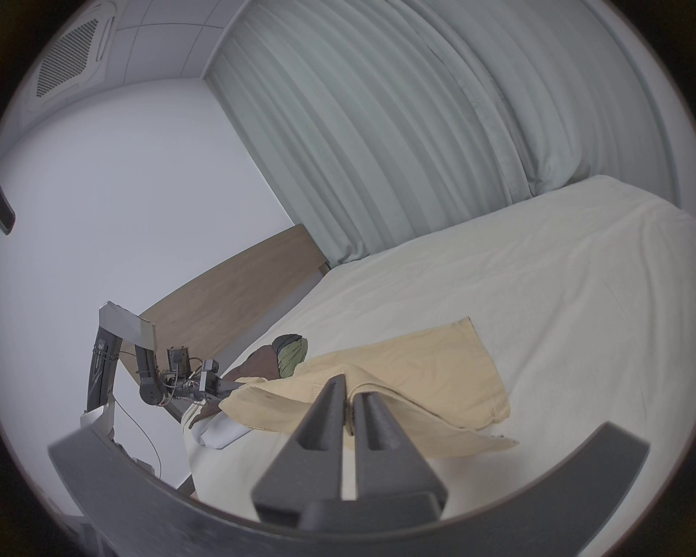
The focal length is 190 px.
Question: depth from camera for point (272, 370)
(in m)
Answer: 0.542 metres

Question: distance from camera to point (202, 374)? (in m)
Answer: 0.351 metres

Question: closer to camera: point (437, 320) or point (445, 398)?
Answer: point (445, 398)

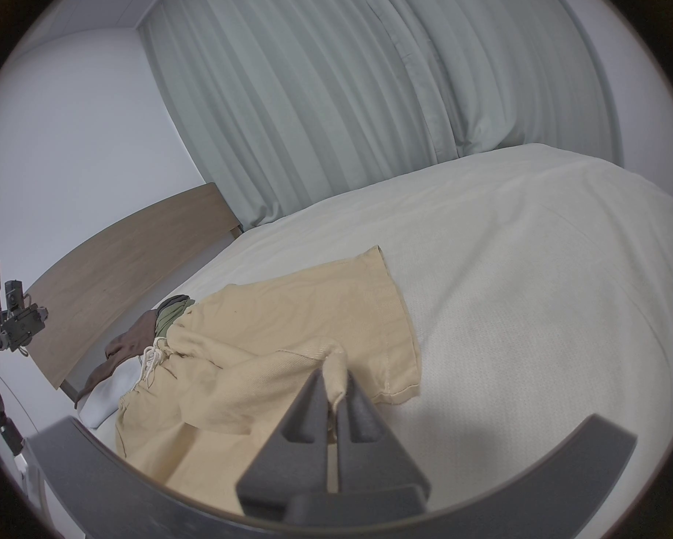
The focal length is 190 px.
Question: depth from camera for point (243, 220)
(in m)
Answer: 1.255 metres

Question: distance from camera to point (203, 357)? (in m)
Answer: 0.177 metres

Question: closer to camera: point (238, 302) or point (319, 111)?
Answer: point (238, 302)

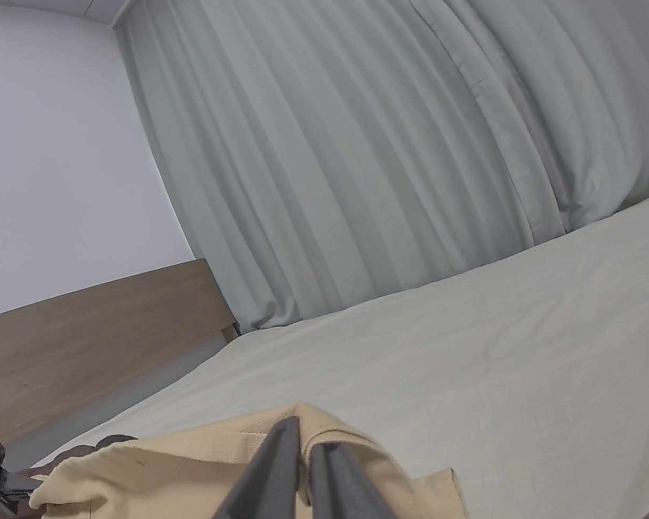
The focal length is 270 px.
Question: depth from camera for point (507, 74)
(in m)
Answer: 0.706 metres

Question: distance from camera to point (108, 418)? (in m)
Answer: 0.702 metres

Question: closer to camera: point (151, 49) or point (427, 46)?
Answer: point (427, 46)

